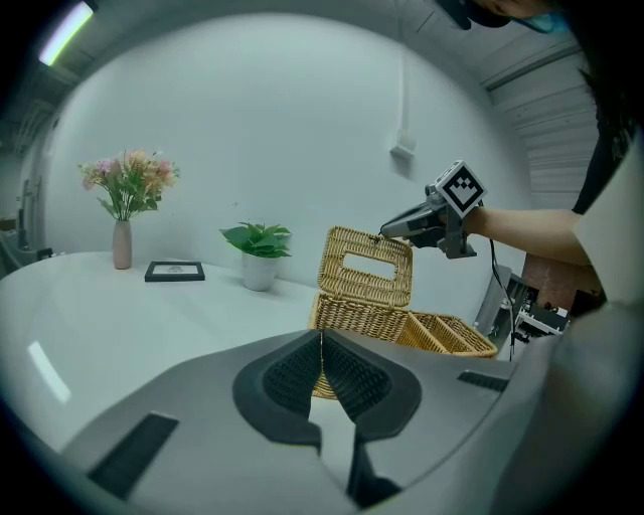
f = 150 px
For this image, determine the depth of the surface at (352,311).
About 270 mm.
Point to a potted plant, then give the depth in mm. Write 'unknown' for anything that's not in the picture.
(258,263), 366 mm
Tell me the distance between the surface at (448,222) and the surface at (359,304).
It's about 210 mm.
